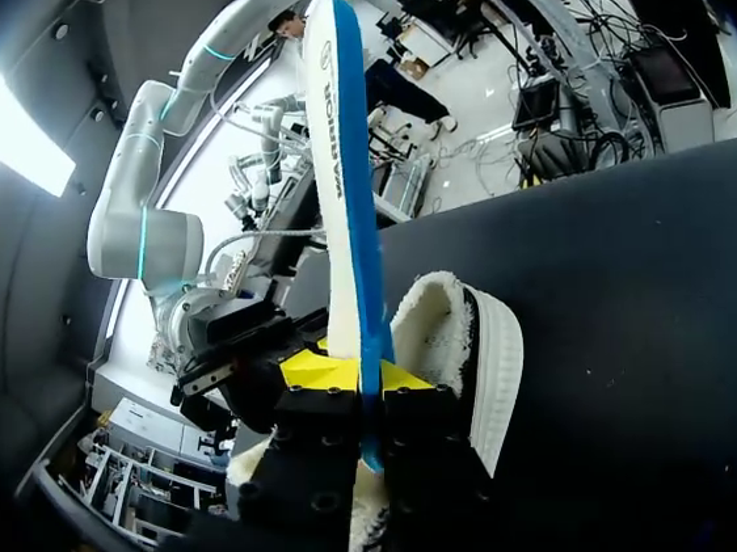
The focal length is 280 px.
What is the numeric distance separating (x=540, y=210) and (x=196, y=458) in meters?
4.175

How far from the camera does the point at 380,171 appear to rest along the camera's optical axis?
1.751 metres

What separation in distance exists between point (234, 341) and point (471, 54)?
138.12 inches

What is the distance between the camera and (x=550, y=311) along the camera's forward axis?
13.1 cm

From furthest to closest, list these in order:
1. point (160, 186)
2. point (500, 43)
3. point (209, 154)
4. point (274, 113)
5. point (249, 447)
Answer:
point (209, 154), point (160, 186), point (500, 43), point (274, 113), point (249, 447)

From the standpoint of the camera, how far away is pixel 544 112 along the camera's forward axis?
0.670 m

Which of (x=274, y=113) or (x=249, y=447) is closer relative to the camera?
(x=249, y=447)

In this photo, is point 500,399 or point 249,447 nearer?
point 500,399

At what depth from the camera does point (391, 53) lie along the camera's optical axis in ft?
13.533

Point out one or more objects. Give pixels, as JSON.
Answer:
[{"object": "fleece-lined shoe", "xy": [474, 349]}]

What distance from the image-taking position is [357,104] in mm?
70

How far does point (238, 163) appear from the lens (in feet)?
5.310

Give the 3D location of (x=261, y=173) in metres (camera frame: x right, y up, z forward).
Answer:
(-0.595, 0.562, 1.385)

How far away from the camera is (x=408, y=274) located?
0.870ft

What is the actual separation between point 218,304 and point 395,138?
3023 millimetres

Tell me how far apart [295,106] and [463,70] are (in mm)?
2072

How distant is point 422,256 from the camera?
25.7 centimetres

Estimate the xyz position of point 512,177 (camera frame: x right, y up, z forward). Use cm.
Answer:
(73.1, 49.3, 121.2)
